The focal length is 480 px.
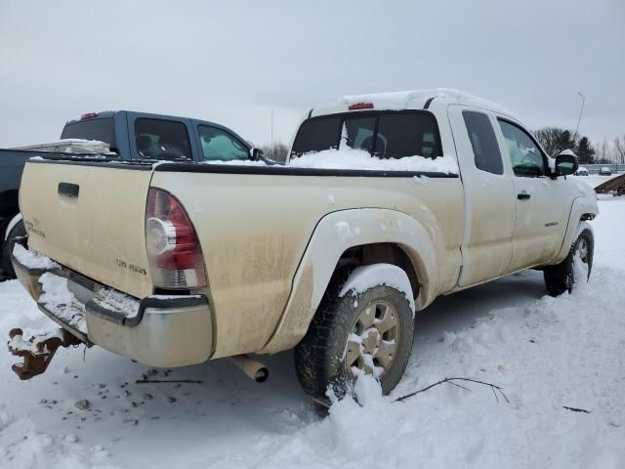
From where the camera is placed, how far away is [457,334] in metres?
3.86

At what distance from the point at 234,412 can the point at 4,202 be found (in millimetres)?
3919

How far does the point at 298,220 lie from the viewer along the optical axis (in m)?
2.32

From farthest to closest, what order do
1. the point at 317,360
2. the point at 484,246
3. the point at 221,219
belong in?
the point at 484,246 > the point at 317,360 > the point at 221,219

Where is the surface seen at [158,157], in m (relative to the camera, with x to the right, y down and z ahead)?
(-1.93, -0.96, 6.06)

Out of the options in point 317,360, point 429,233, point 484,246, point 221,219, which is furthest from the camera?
point 484,246

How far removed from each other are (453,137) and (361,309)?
161cm

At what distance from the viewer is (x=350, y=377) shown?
2660 mm

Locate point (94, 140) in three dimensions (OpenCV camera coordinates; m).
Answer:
(-2.72, -1.17, 6.04)

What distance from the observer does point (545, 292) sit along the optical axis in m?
5.50

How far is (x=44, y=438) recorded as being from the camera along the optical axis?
241 centimetres

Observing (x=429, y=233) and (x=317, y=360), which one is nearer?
(x=317, y=360)

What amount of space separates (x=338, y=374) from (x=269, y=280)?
72 centimetres

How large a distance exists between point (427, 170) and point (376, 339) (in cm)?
126

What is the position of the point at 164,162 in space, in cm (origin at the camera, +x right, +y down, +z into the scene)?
(-63, -31, 207)

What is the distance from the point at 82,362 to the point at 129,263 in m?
1.66

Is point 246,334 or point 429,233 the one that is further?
point 429,233

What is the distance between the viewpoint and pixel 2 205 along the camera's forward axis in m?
5.16

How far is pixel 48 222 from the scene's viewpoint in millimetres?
2758

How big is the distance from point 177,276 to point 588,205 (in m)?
4.93

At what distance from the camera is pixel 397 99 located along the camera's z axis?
12.5 feet

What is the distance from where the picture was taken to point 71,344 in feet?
8.48
